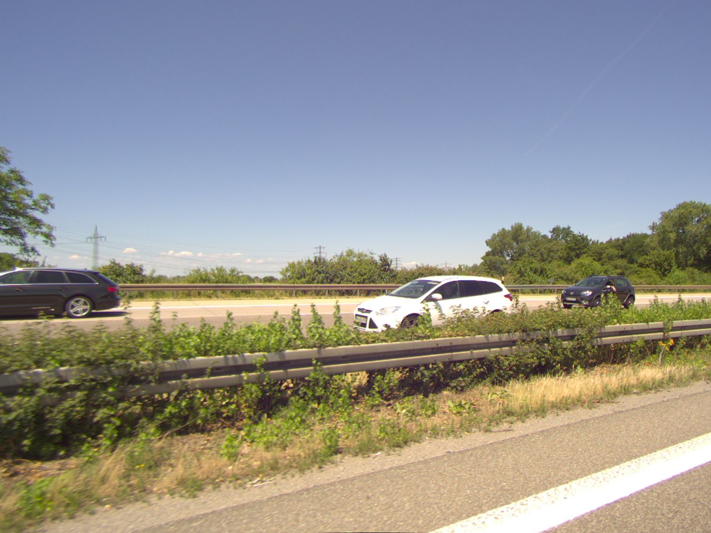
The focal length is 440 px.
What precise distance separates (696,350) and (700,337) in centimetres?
109

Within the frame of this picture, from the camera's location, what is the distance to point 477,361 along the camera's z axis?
587cm

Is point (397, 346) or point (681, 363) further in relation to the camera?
point (681, 363)

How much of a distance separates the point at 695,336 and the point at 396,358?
293 inches

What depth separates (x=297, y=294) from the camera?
77.1ft

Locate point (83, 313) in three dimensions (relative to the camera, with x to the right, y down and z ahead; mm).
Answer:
(-8285, 1371, 13703)

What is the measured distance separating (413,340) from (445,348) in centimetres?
59

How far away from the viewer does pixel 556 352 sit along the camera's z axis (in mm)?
6462

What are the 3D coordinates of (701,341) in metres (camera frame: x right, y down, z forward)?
(7.03, 1.47, 8.60)

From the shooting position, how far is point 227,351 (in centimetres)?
424

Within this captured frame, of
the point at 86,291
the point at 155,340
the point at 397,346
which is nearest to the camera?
the point at 155,340

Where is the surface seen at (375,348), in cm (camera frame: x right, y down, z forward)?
(23, 90, 500)

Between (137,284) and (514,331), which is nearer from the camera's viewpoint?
(514,331)

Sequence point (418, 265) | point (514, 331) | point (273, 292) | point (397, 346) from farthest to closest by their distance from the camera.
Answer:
point (418, 265)
point (273, 292)
point (514, 331)
point (397, 346)

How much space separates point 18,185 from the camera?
21.4m

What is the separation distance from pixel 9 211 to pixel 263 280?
40.8ft

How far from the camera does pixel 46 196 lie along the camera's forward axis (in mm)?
22416

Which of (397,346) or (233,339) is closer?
(233,339)

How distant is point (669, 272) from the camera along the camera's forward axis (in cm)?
4588

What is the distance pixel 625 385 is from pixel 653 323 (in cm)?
285

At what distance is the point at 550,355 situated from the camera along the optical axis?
679cm

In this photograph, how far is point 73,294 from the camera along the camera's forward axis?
13.3 m

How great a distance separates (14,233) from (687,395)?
88.2ft
